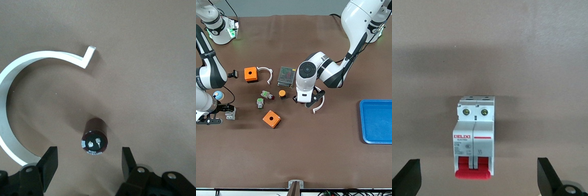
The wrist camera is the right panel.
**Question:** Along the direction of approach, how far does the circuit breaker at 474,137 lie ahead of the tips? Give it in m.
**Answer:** Around 0.017 m forward.

